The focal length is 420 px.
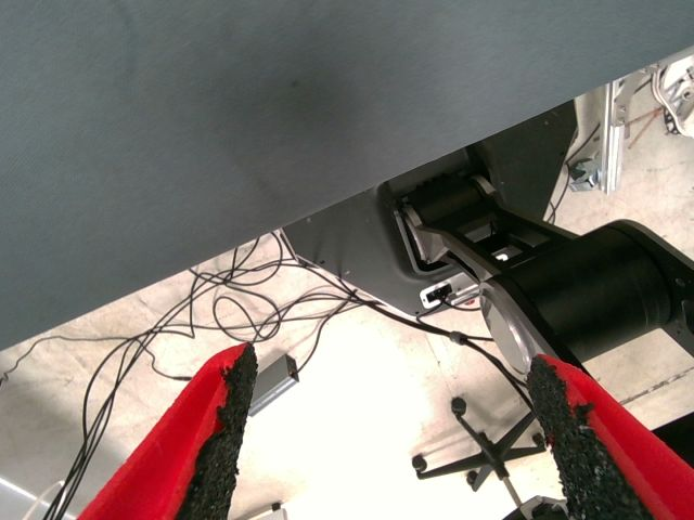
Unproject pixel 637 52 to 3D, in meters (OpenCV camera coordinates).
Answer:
(0.092, -0.069, 0.136)

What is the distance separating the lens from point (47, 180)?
114 millimetres

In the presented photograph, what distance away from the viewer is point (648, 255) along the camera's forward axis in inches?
16.40

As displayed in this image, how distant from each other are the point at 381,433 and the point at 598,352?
4.202 feet

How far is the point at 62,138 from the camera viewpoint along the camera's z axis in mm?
110

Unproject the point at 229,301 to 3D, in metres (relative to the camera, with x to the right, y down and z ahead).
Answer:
(-0.340, 0.102, 1.150)

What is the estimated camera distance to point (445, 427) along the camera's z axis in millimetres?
1637

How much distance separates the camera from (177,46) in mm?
105

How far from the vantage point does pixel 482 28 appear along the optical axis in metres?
0.12

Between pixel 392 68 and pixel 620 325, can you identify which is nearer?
pixel 392 68

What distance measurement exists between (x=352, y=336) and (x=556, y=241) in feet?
2.65

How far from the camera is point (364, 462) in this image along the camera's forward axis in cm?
164.0

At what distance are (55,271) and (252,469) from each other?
1.59m

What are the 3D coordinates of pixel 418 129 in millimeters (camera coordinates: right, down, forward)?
(20, -42, 132)

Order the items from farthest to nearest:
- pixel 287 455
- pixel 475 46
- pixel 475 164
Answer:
pixel 287 455, pixel 475 164, pixel 475 46

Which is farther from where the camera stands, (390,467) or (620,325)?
(390,467)

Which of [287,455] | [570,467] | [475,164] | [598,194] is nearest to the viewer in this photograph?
[570,467]

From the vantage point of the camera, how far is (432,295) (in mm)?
907

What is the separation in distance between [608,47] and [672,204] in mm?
1561

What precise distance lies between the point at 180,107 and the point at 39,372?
136.6 centimetres

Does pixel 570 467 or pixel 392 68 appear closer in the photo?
pixel 570 467

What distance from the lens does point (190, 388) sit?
0.08m

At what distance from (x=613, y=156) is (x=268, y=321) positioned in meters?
1.04
